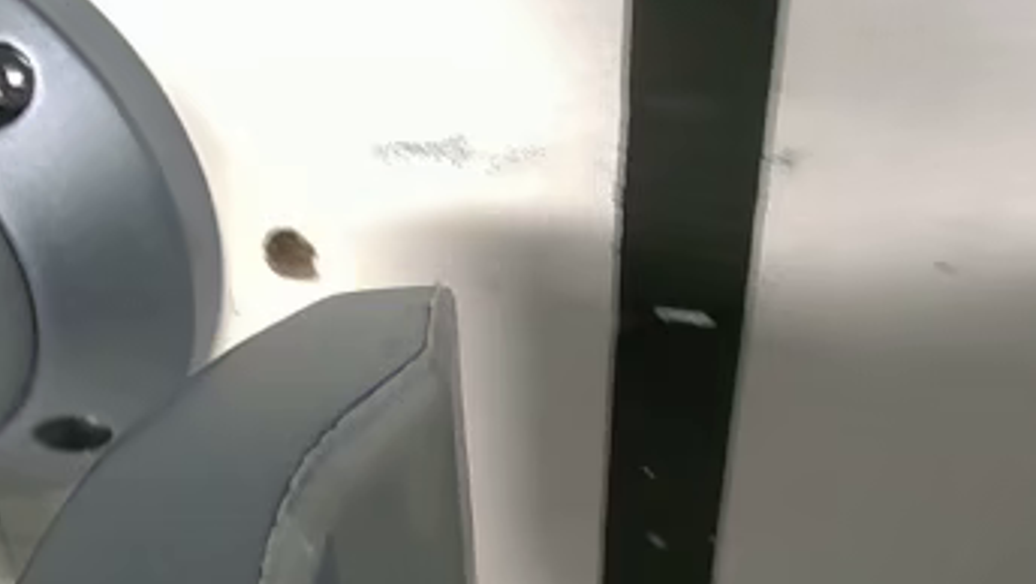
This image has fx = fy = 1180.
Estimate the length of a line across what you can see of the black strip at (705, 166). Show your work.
True span ≈ 1.9 cm
Edge pixels: (625, 158), (760, 172)
Apparent span = √((760 - 625)² + (172 - 158)²) = 136 px
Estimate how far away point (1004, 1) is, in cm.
14.4
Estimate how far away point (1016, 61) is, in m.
0.147
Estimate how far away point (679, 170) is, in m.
0.166
